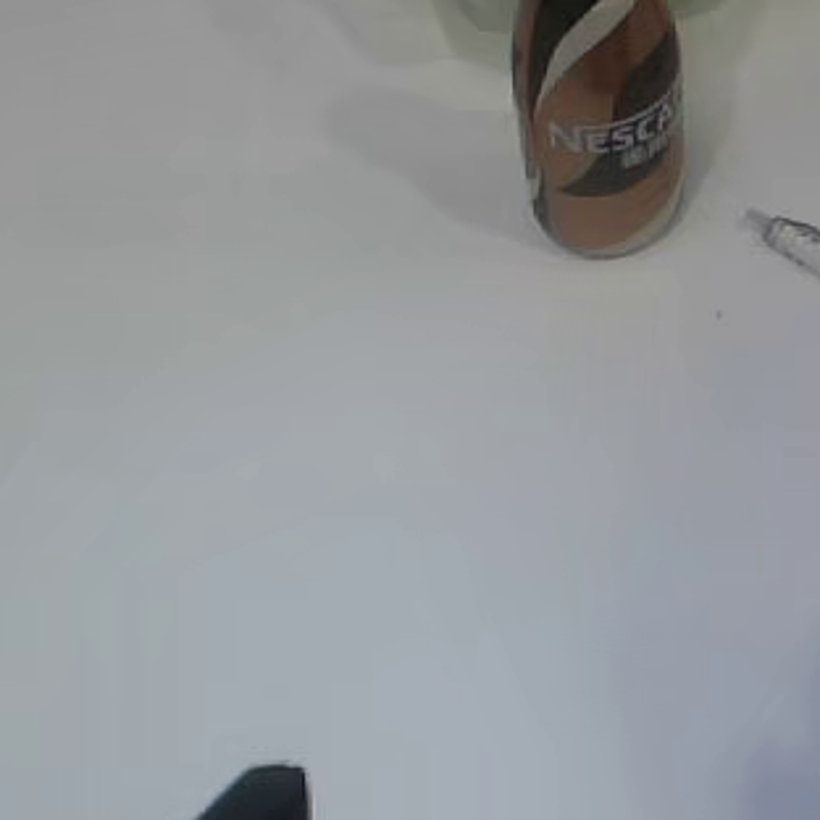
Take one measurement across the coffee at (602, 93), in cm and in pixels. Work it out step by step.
Real size ~ 5.6 cm
Edge pixels: (513, 93), (682, 93)
Size in the image = 682 - 513 = 169 px
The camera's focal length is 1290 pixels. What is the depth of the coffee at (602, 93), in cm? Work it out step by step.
Depth = focal length * real size / size in the image = 1290 * 5.6 / 169 = 42.7 cm
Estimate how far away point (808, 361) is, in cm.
45.0
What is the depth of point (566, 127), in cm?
42.7
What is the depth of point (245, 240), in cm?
50.7
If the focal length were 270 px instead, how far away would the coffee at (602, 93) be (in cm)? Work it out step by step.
Depth = focal length * real size / size in the image = 270 * 5.6 / 169 = 8.9 cm
